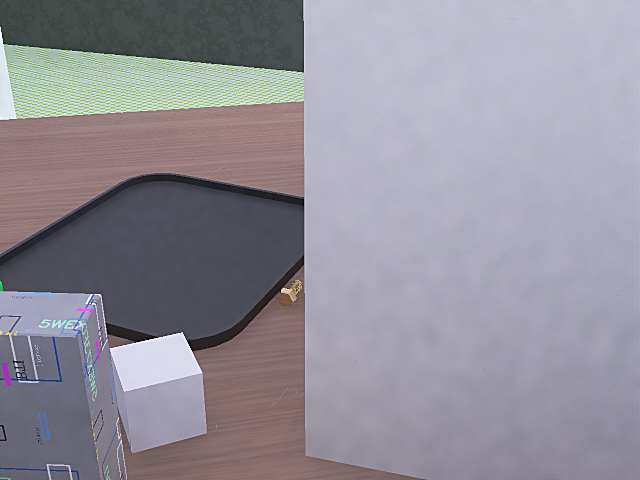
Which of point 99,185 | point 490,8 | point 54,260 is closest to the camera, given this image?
point 490,8

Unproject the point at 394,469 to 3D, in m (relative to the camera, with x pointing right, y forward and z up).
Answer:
(0.051, 0.543, -0.157)

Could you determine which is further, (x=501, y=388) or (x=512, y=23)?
(x=501, y=388)

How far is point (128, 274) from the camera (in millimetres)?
778

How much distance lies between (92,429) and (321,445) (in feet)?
0.612

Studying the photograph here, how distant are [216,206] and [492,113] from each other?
0.545 meters

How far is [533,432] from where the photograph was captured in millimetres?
499

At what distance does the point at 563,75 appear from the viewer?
15.66 inches

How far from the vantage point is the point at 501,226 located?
17.43 inches

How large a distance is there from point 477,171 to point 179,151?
2.332ft

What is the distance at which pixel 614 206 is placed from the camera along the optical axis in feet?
1.380

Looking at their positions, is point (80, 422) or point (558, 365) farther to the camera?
point (558, 365)

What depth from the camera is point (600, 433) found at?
0.486m

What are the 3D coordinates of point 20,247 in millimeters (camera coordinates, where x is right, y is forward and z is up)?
(-306, 814, -8)

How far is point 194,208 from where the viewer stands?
91.3cm

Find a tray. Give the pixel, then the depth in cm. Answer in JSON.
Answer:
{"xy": [168, 256], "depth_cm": 81.1}

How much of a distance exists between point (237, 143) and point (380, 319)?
26.11 inches

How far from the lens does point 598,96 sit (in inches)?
15.66

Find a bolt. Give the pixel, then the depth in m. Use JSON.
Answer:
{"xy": [289, 294], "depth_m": 0.725}
